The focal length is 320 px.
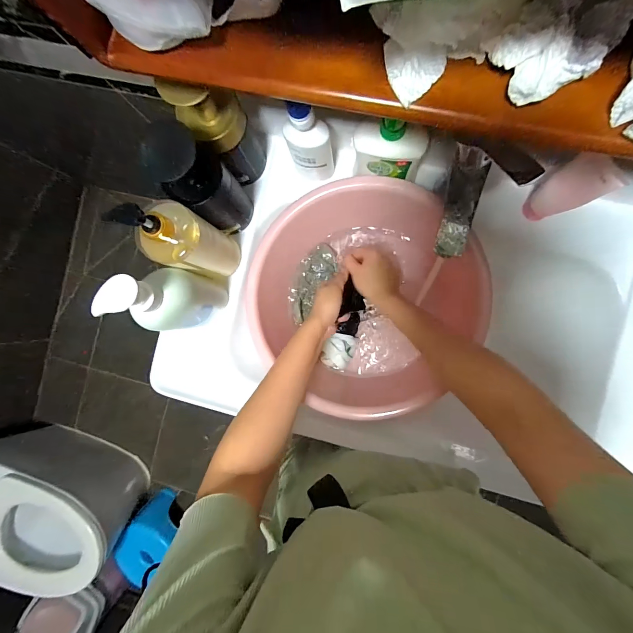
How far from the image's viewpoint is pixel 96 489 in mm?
1409

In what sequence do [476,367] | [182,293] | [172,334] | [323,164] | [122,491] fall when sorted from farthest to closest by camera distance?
[122,491] → [172,334] → [323,164] → [182,293] → [476,367]

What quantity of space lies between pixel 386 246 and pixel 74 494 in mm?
1636

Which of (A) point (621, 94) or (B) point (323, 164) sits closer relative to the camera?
(A) point (621, 94)

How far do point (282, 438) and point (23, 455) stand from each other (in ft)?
4.561

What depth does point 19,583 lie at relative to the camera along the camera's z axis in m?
1.214

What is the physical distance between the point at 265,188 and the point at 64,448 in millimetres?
1455

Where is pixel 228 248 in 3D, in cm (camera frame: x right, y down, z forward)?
(-13.3, -10.3, 48.2)

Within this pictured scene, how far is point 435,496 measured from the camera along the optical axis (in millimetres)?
336

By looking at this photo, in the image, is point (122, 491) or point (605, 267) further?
point (122, 491)

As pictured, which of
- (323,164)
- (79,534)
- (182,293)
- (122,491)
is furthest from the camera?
(122,491)

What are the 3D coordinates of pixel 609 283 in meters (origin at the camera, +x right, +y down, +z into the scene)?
(0.456, -0.051, 0.493)

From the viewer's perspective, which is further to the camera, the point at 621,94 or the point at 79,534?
the point at 79,534

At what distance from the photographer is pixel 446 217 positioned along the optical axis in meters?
0.406

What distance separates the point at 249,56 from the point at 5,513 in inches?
66.01

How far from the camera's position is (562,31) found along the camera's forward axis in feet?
0.680

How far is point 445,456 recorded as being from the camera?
520mm

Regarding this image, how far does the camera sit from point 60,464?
130.7 cm

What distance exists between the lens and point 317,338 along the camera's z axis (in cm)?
41.8

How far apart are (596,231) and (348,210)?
0.399m

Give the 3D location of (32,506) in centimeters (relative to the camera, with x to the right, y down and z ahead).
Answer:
(-108.3, 72.5, 121.1)

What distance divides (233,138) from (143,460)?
1.480 metres

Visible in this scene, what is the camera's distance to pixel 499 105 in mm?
241
